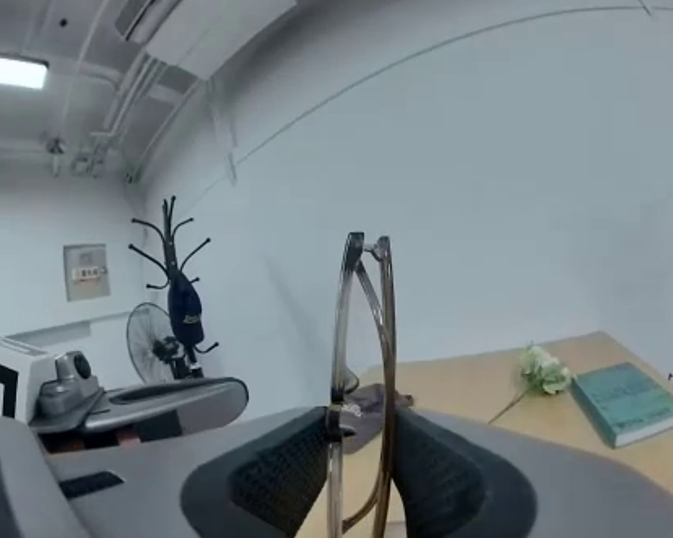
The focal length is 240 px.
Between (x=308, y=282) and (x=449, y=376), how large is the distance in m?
0.938

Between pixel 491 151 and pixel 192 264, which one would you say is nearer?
pixel 491 151

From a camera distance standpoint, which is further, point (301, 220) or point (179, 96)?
point (179, 96)

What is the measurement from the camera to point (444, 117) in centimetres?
101.7

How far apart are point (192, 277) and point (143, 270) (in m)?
1.119

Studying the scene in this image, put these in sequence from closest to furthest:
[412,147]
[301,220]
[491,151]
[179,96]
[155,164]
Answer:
1. [491,151]
2. [412,147]
3. [301,220]
4. [179,96]
5. [155,164]

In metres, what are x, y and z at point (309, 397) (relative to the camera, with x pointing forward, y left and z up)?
(1.521, 0.190, -0.852)

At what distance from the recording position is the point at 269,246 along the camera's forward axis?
162.9 centimetres

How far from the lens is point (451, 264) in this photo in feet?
3.396

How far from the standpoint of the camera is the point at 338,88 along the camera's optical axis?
1319mm

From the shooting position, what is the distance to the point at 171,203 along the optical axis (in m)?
1.105

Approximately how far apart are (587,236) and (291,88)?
1.912m

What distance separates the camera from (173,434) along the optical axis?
0.363ft

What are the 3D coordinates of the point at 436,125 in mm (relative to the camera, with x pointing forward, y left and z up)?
(1041, -466, 695)

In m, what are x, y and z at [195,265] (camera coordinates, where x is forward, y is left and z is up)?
(2.149, 1.302, 0.040)

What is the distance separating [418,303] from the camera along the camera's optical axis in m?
1.120

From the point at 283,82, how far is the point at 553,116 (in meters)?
1.685

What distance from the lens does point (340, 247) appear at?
1.344 metres

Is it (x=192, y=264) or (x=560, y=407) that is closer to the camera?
(x=560, y=407)

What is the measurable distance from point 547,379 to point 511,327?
46.1 cm

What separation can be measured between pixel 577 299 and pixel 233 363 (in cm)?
233.5

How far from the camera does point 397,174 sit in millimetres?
1156

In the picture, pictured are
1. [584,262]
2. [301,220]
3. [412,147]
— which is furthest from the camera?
[301,220]
